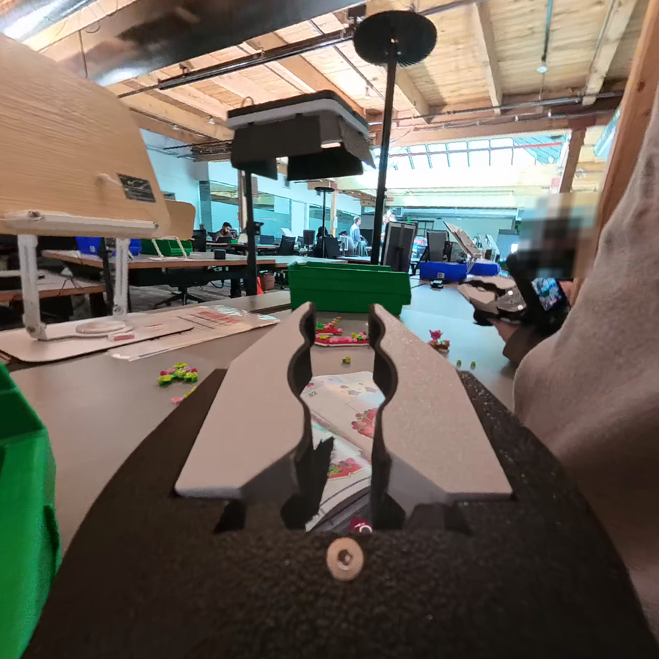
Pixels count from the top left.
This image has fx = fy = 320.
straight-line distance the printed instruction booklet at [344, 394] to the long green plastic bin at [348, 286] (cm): 44.0
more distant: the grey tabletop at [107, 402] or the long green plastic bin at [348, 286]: long green plastic bin
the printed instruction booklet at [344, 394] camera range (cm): 33.1
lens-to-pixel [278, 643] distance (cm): 4.1
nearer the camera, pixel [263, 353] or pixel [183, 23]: pixel [263, 353]
